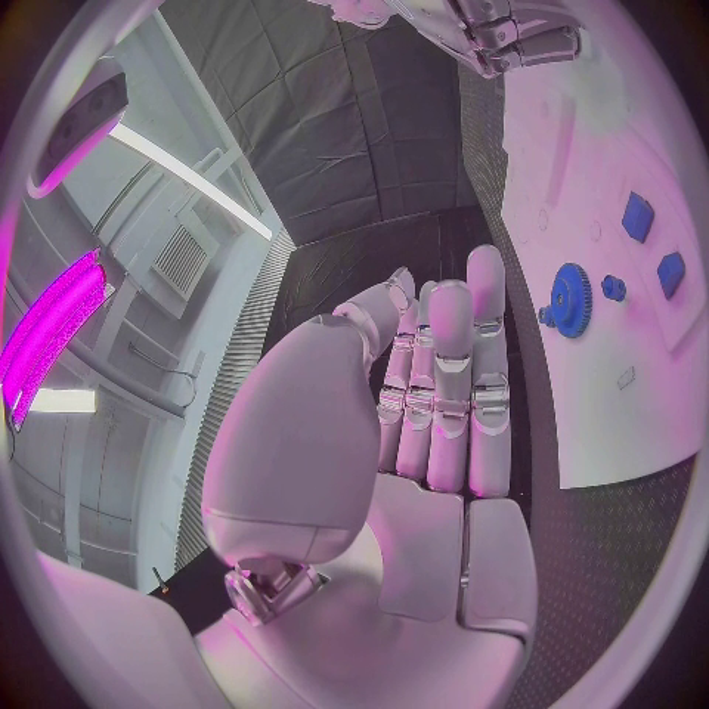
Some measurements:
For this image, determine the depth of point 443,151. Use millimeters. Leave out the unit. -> 823
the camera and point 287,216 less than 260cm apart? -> Yes
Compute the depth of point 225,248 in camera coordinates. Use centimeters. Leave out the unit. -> 193.3
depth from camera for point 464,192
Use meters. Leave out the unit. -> 0.951
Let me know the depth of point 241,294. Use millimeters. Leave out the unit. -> 1447
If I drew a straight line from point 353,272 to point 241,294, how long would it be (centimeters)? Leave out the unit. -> 100.8
